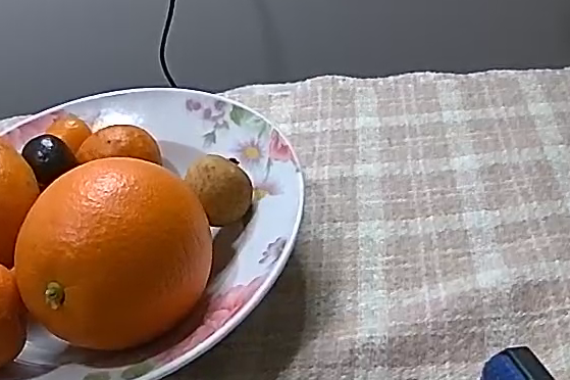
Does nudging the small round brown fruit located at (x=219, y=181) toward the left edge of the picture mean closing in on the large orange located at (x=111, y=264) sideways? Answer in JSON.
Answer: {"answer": "yes"}
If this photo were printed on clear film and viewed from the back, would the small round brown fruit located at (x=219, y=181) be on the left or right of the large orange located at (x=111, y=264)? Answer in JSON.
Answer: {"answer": "left"}
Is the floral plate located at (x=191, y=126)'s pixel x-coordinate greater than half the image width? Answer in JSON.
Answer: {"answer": "no"}
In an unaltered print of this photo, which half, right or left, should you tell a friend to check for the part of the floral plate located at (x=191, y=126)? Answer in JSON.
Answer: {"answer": "left"}
